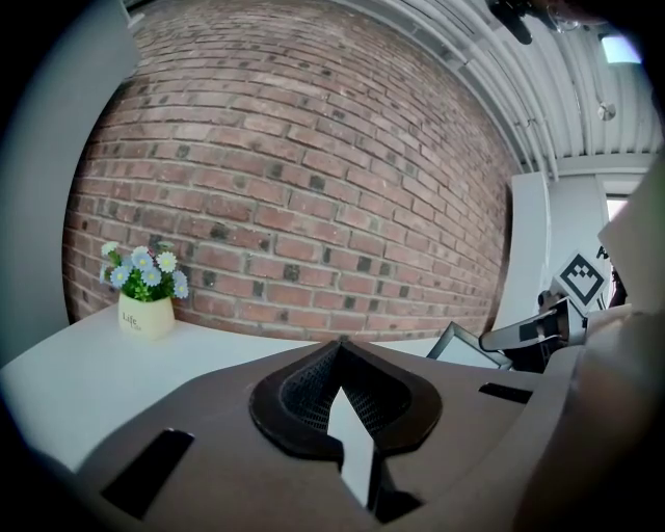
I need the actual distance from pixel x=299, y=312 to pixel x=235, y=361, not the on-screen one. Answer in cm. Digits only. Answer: 18.9
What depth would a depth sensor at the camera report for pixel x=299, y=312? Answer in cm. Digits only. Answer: 39.3
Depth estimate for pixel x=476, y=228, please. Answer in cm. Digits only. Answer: 62.7
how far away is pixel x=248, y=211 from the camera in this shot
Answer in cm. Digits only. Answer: 32.3
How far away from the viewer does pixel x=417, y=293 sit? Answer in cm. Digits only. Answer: 52.5
